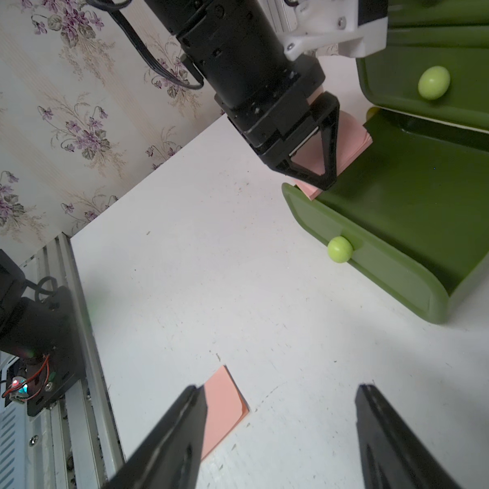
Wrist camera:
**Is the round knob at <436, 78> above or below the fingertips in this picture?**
above

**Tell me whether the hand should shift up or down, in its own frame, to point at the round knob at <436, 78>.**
up

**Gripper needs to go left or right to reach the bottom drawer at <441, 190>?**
right

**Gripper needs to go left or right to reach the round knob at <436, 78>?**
right

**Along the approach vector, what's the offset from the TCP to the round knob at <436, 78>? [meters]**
0.198

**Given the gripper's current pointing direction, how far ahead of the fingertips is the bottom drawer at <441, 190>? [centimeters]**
22.9

